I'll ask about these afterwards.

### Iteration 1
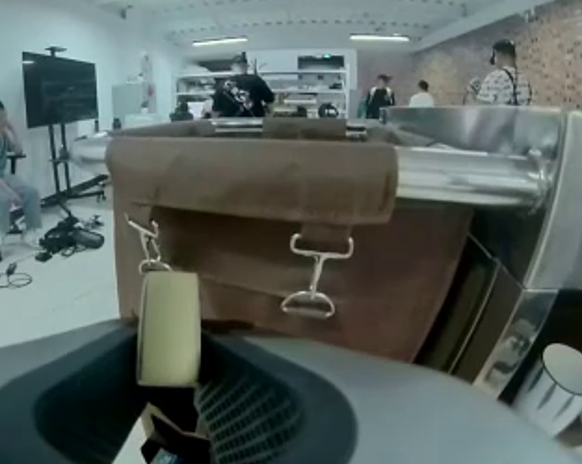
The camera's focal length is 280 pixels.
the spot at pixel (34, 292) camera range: 140.2 centimeters.
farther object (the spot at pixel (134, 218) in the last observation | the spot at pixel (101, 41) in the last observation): The spot at pixel (101, 41) in the last observation.

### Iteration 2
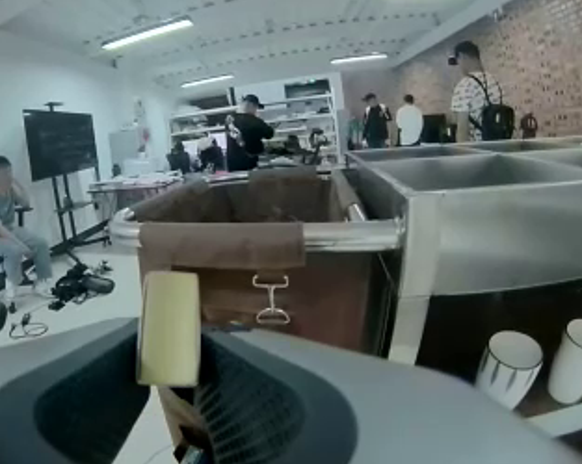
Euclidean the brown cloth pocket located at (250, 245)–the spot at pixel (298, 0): 401.5 centimeters.
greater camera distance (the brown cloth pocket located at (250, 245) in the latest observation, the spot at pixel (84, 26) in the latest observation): The spot at pixel (84, 26) in the latest observation.
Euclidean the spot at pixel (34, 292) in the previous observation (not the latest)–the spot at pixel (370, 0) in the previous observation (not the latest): 564.6 centimeters.
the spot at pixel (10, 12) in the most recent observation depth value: 125.0 centimeters.
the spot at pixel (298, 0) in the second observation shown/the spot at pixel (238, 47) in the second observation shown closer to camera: The spot at pixel (298, 0) in the second observation shown.
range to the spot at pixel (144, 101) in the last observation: 408.7 centimeters.
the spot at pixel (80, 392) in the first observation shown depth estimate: 5.8 centimeters.
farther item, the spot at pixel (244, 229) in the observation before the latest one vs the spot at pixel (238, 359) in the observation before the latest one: The spot at pixel (244, 229) in the observation before the latest one.
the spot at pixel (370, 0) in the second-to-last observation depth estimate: 373.9 centimeters.
